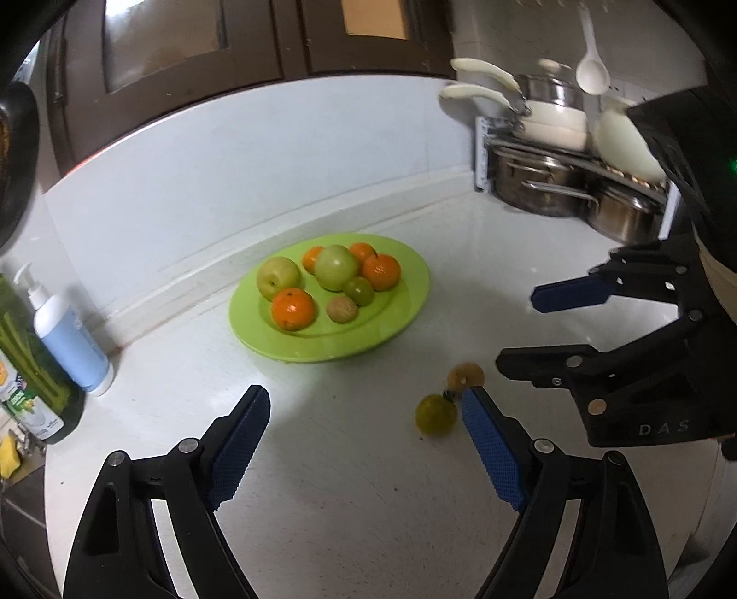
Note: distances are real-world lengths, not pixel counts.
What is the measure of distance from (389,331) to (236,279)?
0.797ft

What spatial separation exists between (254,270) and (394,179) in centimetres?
28.0

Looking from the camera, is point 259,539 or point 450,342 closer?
point 259,539

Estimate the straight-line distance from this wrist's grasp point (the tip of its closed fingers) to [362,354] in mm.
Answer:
115

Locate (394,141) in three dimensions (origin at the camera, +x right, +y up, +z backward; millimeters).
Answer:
(49, 283, -404)

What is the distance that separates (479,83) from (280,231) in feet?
1.719

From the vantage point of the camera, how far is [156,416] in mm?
208

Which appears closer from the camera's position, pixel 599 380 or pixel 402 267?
pixel 599 380

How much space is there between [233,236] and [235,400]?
0.228 meters

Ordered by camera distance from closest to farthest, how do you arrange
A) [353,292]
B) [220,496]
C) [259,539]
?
[220,496], [259,539], [353,292]

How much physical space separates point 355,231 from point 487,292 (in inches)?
9.24

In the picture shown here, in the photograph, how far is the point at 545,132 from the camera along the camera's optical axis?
34.9 cm

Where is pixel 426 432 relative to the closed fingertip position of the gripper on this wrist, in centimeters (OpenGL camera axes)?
(4.1, -4.3, -4.1)

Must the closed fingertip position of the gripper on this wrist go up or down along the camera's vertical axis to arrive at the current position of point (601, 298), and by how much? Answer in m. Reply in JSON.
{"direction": "up", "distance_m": 0.044}

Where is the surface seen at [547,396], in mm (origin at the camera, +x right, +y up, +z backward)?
(145, -66, -185)

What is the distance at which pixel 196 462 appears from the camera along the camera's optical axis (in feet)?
0.208

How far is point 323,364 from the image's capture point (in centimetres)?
24.2

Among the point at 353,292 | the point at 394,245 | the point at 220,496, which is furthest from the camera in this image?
the point at 394,245

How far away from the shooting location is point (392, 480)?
16.0cm

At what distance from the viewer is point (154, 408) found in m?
0.216

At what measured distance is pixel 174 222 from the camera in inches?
11.27

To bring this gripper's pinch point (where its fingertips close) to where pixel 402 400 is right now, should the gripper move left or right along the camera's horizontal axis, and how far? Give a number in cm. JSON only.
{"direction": "right", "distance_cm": 2.8}

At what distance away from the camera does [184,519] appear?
42 millimetres

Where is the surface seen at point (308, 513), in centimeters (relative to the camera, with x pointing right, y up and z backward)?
(-3.7, -12.8, -14.7)

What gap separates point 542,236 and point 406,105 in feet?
1.016

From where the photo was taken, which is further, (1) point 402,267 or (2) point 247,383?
(1) point 402,267

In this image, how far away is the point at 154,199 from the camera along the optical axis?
254 mm
